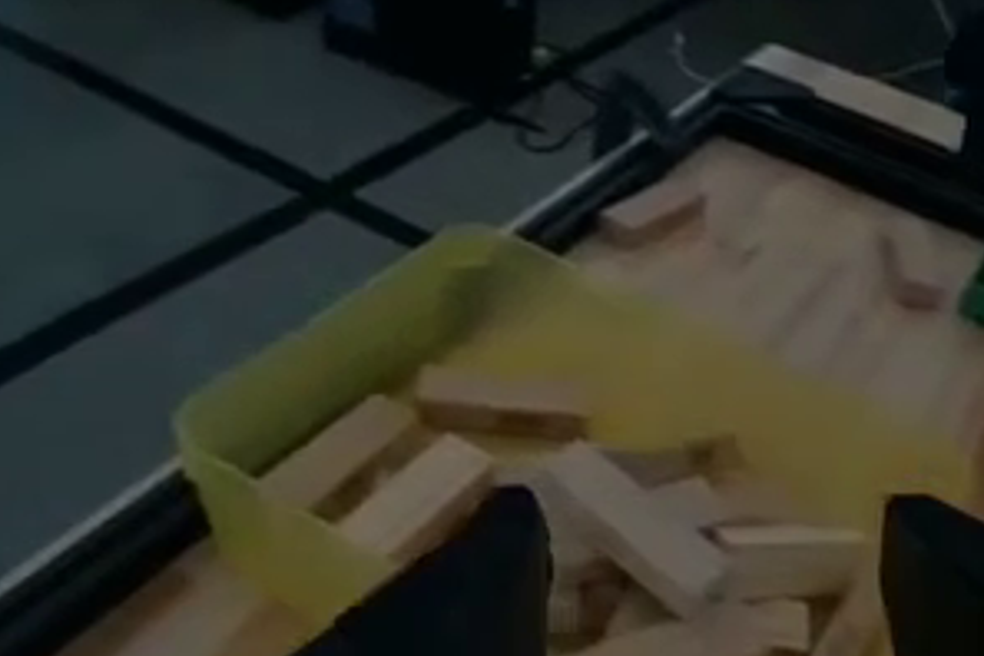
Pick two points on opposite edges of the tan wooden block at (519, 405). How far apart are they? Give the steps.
Physical span ≈ 7.7 cm
Edges: (415, 395), (586, 413)
Span in the image = √((586 − 415)² + (413 − 395)²) = 172 px
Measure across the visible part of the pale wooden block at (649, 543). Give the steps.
Physical span ≈ 7.9 cm
Edges: (547, 459), (714, 596)
Span in the image = √((714 − 547)² + (596 − 459)²) = 216 px
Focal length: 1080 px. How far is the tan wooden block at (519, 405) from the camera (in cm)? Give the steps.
Depth = focal length × physical span ÷ span in the image = 1080 × 7.7 ÷ 172 = 48.3 cm
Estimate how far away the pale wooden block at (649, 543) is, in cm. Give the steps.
Depth = focal length × physical span ÷ span in the image = 1080 × 7.9 ÷ 216 = 39.5 cm
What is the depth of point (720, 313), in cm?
59.4
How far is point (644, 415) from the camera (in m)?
0.498
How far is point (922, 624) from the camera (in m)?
0.095
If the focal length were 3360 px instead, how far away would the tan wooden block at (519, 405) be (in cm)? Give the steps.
Depth = focal length × physical span ÷ span in the image = 3360 × 7.7 ÷ 172 = 150.4 cm
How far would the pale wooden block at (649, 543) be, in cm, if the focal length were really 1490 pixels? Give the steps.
Depth = focal length × physical span ÷ span in the image = 1490 × 7.9 ÷ 216 = 54.5 cm
